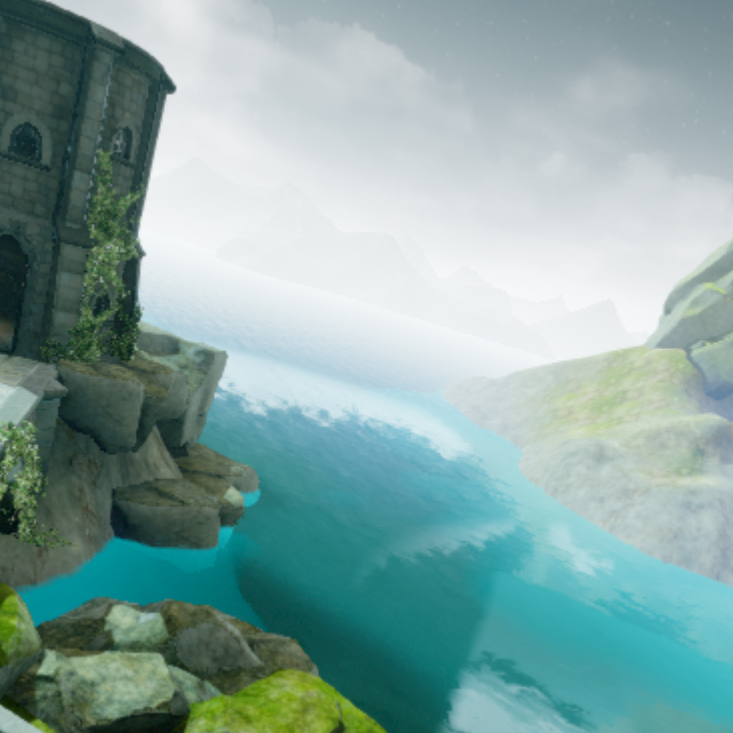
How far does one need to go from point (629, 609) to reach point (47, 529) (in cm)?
3008

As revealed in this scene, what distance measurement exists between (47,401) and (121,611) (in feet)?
21.5

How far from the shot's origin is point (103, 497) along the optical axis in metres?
20.4

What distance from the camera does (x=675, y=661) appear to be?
105 feet

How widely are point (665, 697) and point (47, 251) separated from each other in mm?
33335

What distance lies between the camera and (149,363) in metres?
23.7

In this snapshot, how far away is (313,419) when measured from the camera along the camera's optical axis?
2673 inches

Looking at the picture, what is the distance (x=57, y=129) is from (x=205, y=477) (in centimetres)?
1331

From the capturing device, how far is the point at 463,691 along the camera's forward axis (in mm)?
30732

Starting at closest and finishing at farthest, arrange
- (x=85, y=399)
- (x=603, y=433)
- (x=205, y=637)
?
1. (x=205, y=637)
2. (x=85, y=399)
3. (x=603, y=433)

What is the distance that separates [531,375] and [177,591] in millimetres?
56929

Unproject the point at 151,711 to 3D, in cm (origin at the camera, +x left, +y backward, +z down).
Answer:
(350, -956, 563)

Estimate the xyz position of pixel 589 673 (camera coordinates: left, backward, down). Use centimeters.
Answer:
(-1114, -3101, 1552)

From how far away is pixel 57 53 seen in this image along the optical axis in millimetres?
19084

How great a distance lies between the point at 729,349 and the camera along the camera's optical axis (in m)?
63.4

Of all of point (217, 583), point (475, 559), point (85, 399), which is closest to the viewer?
point (85, 399)

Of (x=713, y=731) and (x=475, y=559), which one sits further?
(x=475, y=559)

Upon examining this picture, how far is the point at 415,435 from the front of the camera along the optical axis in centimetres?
6395

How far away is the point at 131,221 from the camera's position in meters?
21.8

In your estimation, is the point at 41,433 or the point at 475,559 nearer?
the point at 41,433

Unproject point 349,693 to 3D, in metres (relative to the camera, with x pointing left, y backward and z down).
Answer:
(0.77, -26.73, 14.60)

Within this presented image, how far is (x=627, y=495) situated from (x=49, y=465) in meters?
35.7

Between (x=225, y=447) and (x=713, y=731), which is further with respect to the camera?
(x=225, y=447)
